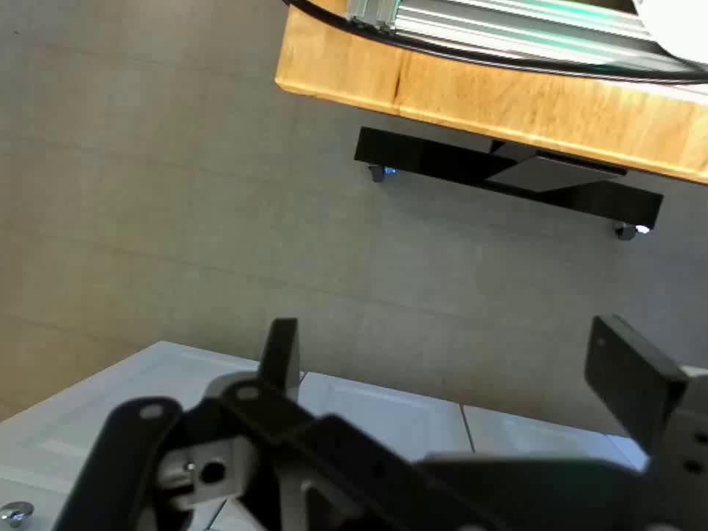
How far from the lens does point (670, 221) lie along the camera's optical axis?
1.251 meters

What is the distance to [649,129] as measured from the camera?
1.482ft

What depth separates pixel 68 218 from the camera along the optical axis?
4.375 ft

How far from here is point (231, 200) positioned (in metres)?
1.297

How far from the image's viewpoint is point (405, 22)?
1.404ft

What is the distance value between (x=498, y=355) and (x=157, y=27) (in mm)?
1125

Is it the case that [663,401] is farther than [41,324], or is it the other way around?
[41,324]

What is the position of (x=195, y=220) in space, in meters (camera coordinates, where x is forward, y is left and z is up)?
(1.306, 0.386, 0.110)

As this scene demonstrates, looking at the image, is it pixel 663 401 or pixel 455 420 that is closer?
pixel 663 401

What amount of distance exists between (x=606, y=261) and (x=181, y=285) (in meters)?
1.006

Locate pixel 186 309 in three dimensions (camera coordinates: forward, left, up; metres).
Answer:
(1.323, 0.413, -0.108)

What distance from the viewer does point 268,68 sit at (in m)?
1.283

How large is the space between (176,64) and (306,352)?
0.759 metres

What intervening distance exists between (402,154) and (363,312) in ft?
1.279

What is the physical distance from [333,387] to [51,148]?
91.0cm

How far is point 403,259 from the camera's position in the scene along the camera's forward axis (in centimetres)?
127.6

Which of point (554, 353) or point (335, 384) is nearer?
point (335, 384)

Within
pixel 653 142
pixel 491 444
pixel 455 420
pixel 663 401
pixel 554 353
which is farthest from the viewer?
pixel 554 353

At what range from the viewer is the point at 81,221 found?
4.365 feet

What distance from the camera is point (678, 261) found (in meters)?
1.243

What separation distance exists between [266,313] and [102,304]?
0.417m

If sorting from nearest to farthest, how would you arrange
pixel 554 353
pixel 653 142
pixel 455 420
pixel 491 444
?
pixel 653 142
pixel 491 444
pixel 455 420
pixel 554 353

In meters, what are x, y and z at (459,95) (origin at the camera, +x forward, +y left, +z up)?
(0.462, -0.089, 0.144)
